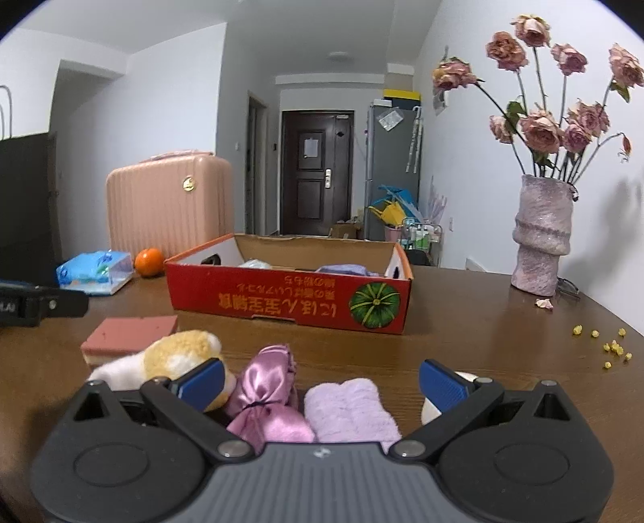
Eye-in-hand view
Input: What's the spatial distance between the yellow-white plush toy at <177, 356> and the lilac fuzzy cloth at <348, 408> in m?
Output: 0.125 m
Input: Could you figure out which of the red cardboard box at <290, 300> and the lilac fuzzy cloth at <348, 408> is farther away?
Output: the red cardboard box
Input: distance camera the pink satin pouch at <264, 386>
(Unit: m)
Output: 0.189 m
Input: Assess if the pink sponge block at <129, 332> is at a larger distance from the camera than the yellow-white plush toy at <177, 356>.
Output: yes
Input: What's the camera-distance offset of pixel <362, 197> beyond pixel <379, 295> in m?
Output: 4.326 m
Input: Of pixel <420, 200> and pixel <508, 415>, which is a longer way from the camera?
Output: pixel <420, 200>
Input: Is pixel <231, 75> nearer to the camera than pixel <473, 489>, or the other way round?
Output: pixel <473, 489>
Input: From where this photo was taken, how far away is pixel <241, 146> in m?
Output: 3.143 m
